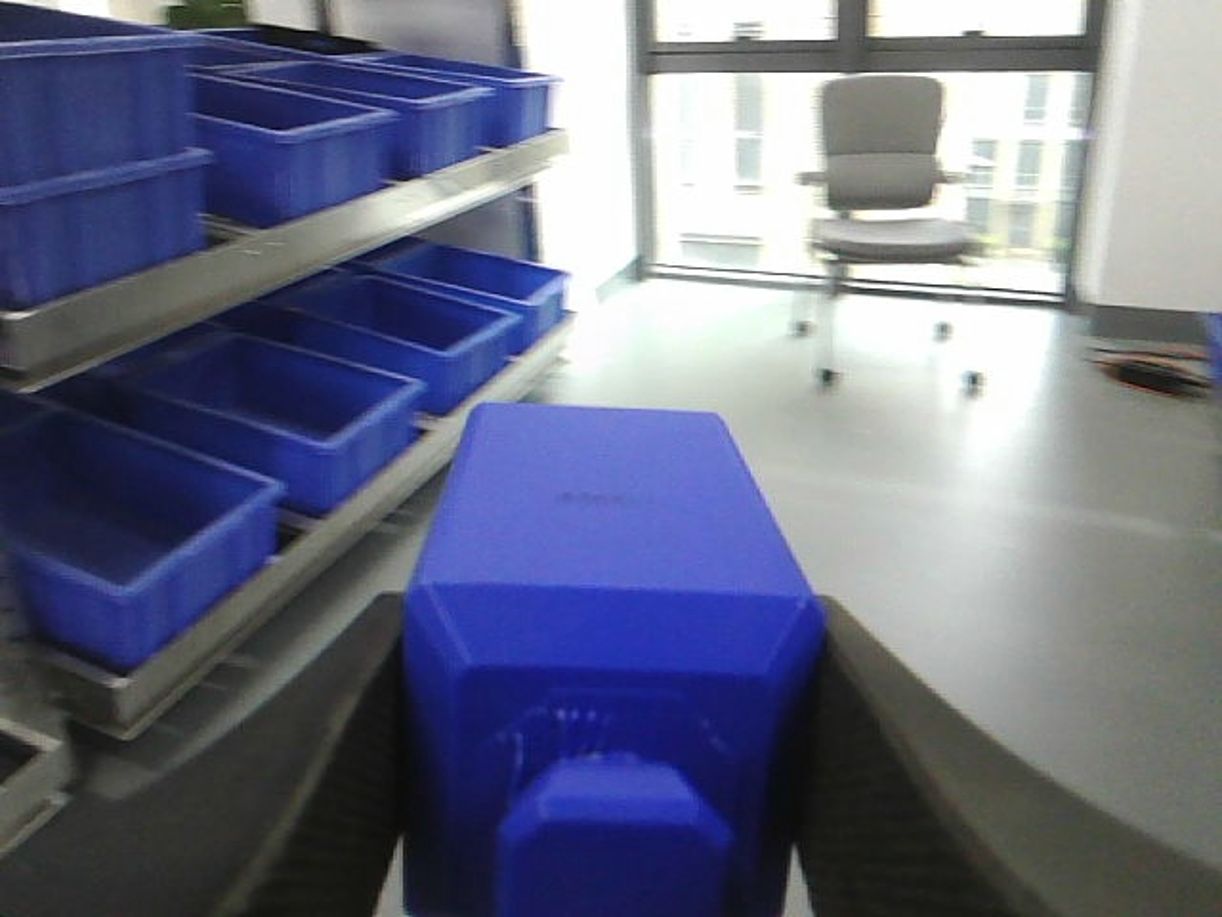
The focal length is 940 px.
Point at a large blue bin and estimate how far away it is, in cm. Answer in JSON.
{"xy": [613, 610], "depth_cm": 10.2}
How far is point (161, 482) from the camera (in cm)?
170.1
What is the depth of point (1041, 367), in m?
3.01
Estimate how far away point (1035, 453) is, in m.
2.46
